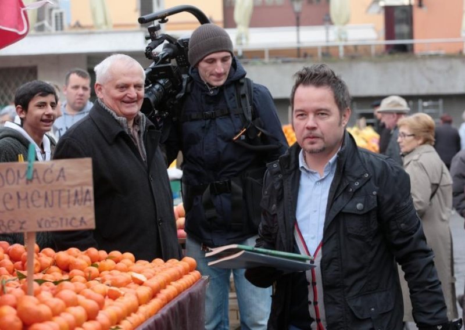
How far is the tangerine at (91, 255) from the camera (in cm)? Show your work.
Endpoints: (88, 248), (98, 261)
Real size ≈ 7.6 cm
Apparent size = √((98 - 88)² + (261 - 248)²) = 16 px
Focal length ≈ 940 px
Distance from the camera = focal length · real size / apparent size = 940 · 7.6 / 16 = 446.5 cm
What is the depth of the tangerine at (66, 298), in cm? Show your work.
Endpoints: (55, 295), (77, 295)
Real size ≈ 8.2 cm
Apparent size = 77 - 55 = 22 px
Distance from the camera = focal length · real size / apparent size = 940 · 8.2 / 22 = 350.4 cm
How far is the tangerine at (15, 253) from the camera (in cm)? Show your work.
Endpoints: (7, 251), (25, 251)
Real size ≈ 8.7 cm
Apparent size = 25 - 7 = 18 px
Distance from the camera = focal length · real size / apparent size = 940 · 8.7 / 18 = 454.3 cm
